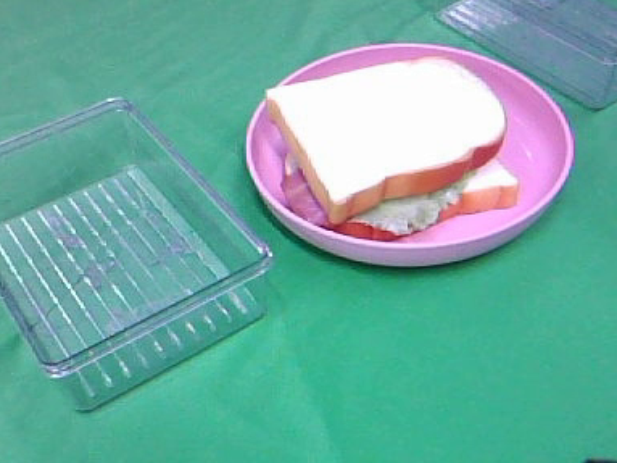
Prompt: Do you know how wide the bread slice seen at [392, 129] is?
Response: Around 5.3 inches across.

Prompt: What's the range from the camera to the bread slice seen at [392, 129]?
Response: It's 19.2 inches away.

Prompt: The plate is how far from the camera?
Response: Roughly 21.0 inches.

